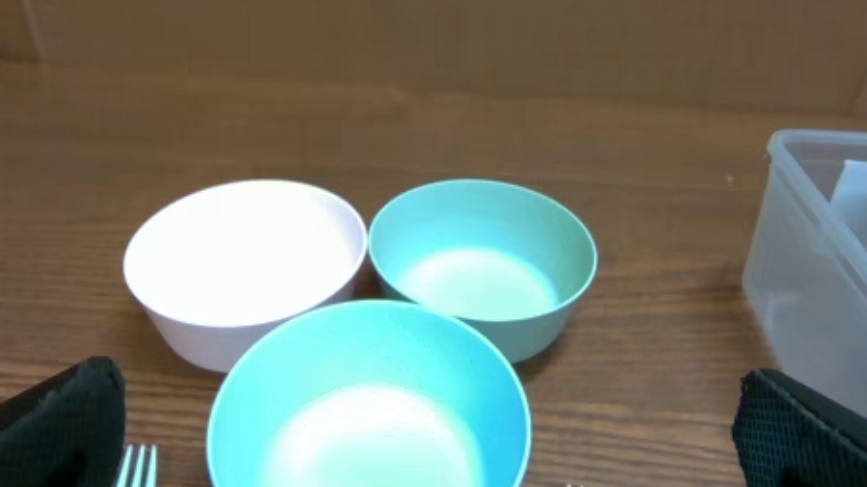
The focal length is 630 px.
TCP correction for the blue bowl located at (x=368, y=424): left: 3 centimetres / down: 15 centimetres
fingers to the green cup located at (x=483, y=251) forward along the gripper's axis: 25 centimetres
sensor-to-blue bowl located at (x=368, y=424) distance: 28 centimetres
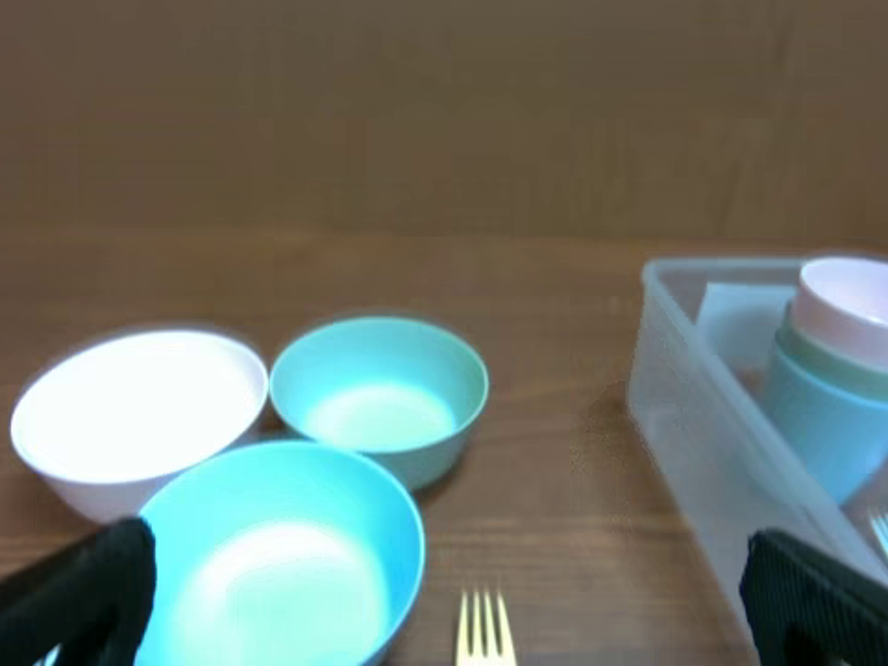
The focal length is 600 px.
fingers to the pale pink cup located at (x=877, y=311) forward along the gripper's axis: 18 centimetres
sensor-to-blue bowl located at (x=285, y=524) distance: 29 centimetres
